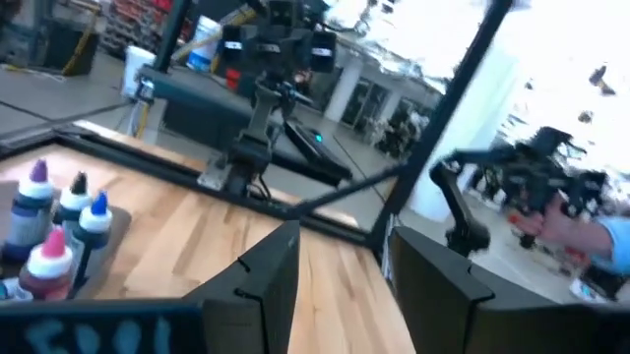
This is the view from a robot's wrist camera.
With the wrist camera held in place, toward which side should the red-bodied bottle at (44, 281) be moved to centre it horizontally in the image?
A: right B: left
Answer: A
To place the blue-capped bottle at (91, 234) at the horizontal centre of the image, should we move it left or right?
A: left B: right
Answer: B
